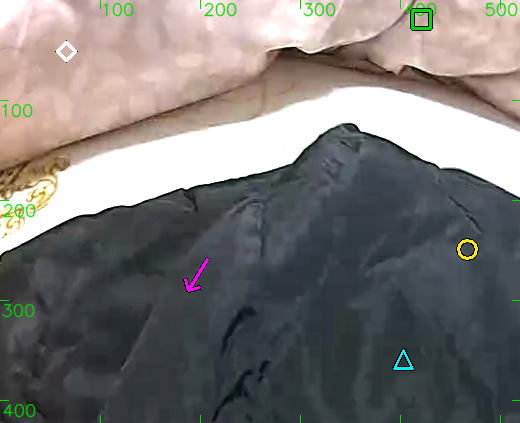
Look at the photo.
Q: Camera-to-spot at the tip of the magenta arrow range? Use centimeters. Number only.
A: 15.0
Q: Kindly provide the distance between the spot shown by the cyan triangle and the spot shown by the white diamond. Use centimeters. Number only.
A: 24.1
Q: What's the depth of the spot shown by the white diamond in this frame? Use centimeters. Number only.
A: 25.2
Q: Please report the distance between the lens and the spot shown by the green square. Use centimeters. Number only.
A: 39.5
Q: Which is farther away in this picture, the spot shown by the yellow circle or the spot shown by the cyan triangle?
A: spot shown by the yellow circle
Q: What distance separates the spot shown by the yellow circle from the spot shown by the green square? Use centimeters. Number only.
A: 31.2
